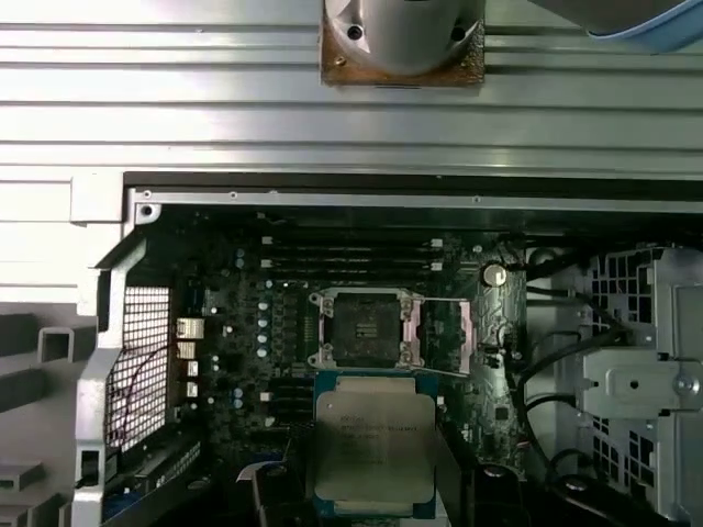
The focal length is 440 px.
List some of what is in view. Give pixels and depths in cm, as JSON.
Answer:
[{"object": "open socket", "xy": [366, 331], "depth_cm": 38.8}, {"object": "cpu", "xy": [374, 444], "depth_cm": 15.2}]

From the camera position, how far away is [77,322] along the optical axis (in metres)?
0.408

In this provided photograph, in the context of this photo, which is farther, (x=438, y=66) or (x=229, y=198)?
(x=438, y=66)

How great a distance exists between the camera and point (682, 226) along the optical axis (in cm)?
31.3

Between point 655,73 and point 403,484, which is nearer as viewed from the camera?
point 403,484

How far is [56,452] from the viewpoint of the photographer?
0.401 m

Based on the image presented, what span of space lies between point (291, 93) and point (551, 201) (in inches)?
11.13

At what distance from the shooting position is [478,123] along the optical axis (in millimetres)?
423

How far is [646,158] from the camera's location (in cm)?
42.0

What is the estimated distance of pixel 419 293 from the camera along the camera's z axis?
1.283 ft

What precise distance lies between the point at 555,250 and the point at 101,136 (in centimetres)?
45.3

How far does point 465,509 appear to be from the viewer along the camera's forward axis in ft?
0.355

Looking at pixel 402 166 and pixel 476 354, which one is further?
pixel 402 166

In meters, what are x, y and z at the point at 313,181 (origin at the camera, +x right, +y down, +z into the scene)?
(-0.020, -0.049, 0.246)

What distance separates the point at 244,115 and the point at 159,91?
0.291 ft

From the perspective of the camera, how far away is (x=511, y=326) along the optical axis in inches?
15.35

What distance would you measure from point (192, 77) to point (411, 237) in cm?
26.8

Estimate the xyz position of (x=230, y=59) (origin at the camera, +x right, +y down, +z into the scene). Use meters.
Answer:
(-0.118, -0.206, 0.429)
